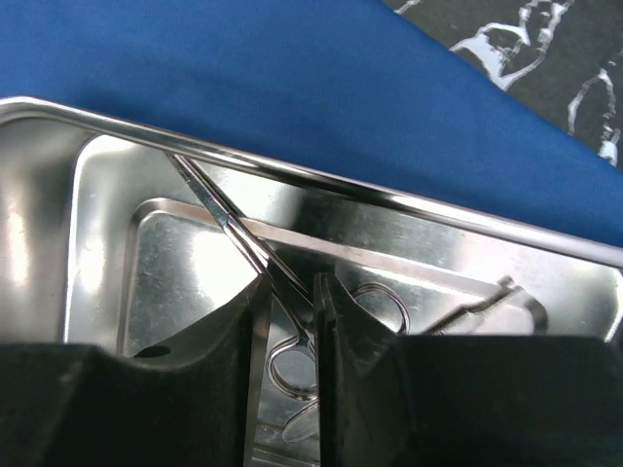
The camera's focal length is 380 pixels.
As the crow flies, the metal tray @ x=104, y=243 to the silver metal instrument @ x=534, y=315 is 17.6 centimetres.
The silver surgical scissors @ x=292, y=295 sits 15.5 centimetres from the camera.
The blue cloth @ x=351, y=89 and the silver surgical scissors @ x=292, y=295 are 8.1 centimetres apart.
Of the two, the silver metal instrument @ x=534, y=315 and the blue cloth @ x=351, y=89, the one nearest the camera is the blue cloth.
